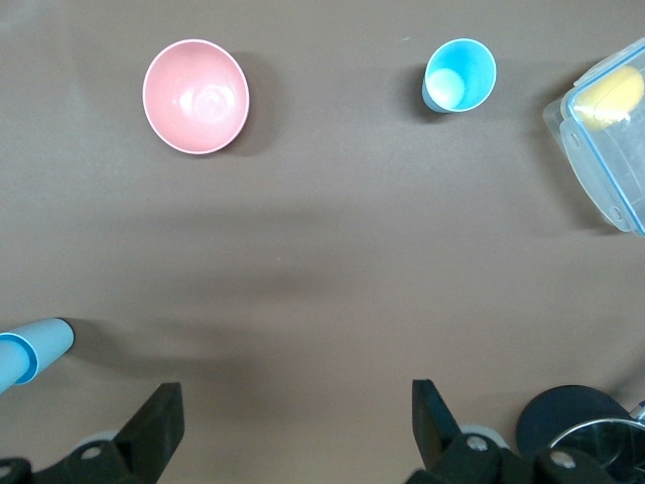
Please compare point 374,409 and point 620,47 and say which is nearer to the camera. Format: JSON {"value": "point 620,47"}
Order point 389,21 and point 28,276 by distance to the camera: which is closest? Format: JSON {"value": "point 389,21"}
Along the viewing direction, how far away is point 522,308 (centimeters)? Format: JSON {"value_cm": 54.9}
At what distance from the camera does point 239,358 appear (centimeters)? Format: JSON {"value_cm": 59.6}
30 centimeters — is point 39,368 closer than that to the camera? Format: JSON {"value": false}
